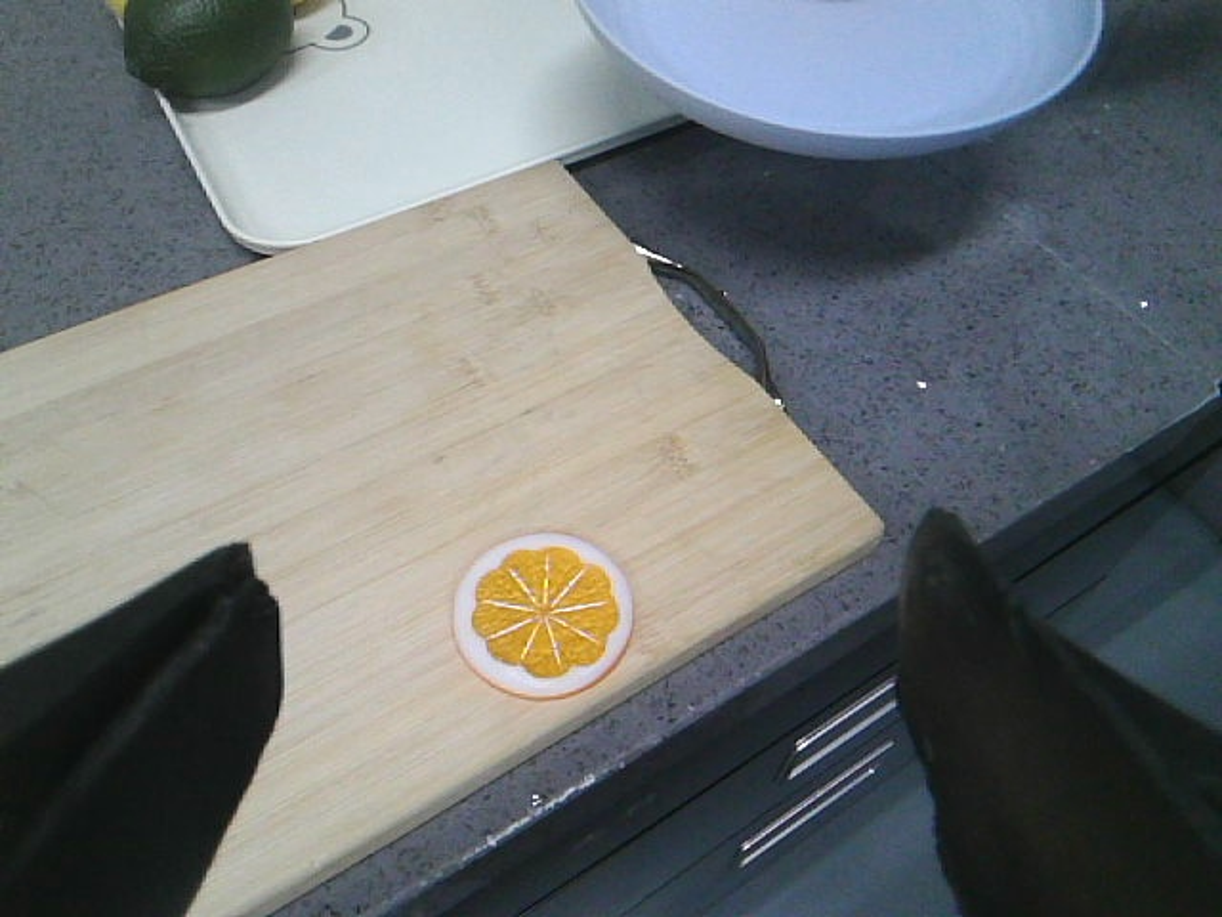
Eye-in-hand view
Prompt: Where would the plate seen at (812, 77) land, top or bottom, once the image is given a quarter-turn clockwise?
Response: bottom

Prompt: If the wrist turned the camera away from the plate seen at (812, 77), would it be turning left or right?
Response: left

